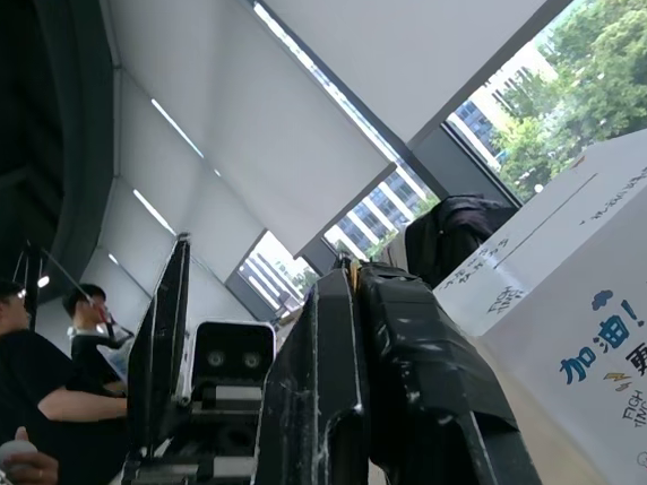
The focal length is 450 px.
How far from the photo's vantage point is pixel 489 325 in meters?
0.225

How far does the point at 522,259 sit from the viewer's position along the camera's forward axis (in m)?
0.260

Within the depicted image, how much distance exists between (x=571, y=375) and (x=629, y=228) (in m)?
0.077

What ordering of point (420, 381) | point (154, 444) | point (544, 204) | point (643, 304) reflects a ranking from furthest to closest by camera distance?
point (544, 204) > point (643, 304) > point (154, 444) > point (420, 381)

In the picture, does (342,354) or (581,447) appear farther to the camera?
(581,447)

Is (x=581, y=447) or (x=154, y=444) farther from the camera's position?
(x=581, y=447)

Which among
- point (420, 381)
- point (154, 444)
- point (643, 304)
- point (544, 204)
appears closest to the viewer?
point (420, 381)

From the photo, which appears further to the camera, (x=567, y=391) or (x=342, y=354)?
(x=567, y=391)

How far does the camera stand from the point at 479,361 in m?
0.067

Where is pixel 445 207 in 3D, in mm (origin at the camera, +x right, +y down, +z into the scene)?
(268, -77, 996)

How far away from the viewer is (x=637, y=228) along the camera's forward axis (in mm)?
214

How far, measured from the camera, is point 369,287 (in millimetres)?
80

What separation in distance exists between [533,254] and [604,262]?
4.1 centimetres

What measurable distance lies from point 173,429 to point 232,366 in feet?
0.161

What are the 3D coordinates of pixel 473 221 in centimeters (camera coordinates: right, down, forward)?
(31.6, -4.5, 95.3)

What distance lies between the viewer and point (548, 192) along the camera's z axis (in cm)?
32.0

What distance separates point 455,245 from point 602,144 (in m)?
0.664

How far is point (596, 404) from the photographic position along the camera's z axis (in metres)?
0.223

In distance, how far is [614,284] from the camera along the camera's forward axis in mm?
218

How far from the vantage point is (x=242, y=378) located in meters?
0.204

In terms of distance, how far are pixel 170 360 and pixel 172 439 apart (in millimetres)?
33

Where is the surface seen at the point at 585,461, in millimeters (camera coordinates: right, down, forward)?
(132, 111, 226)

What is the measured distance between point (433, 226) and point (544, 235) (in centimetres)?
76.0
